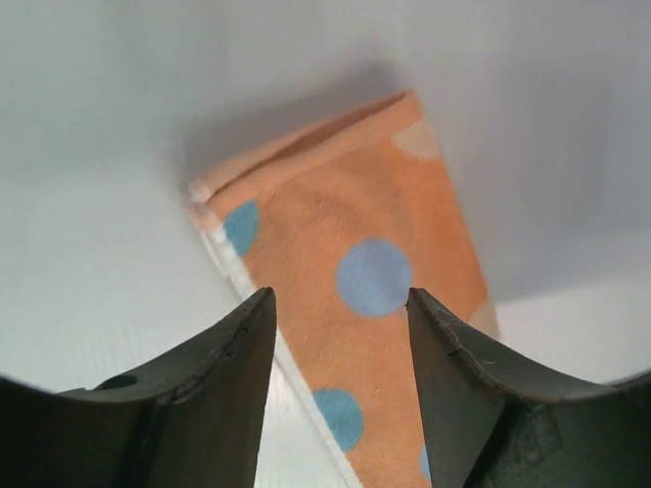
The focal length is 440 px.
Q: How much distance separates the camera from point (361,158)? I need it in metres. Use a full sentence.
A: Point (361,158) appears at a camera distance of 0.226 m.
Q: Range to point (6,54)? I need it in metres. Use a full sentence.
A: Point (6,54) is at a depth of 0.192 m.
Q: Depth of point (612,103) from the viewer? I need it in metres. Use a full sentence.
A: From the look of it, point (612,103) is 0.280 m from the camera.
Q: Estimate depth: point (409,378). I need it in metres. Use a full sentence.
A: From the lens, point (409,378) is about 0.260 m away.
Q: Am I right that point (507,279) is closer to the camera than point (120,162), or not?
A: no
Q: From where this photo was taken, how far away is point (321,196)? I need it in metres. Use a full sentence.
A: Measured from the camera, point (321,196) is 0.226 m away.
